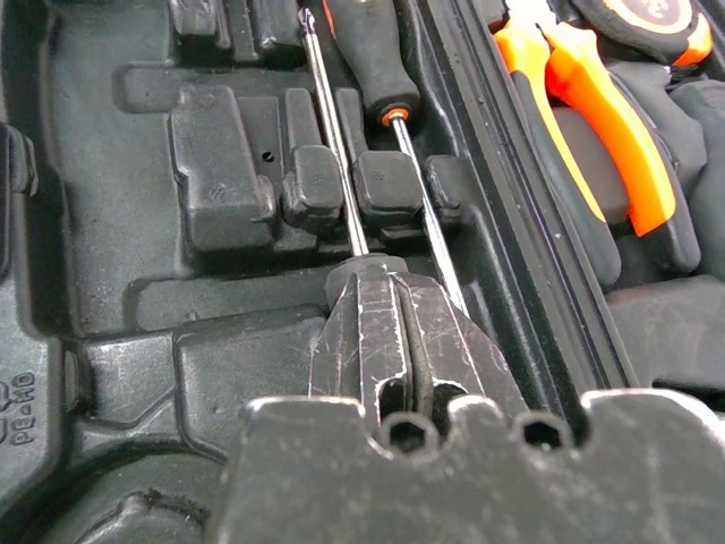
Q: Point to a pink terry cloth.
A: I don't see a pink terry cloth.
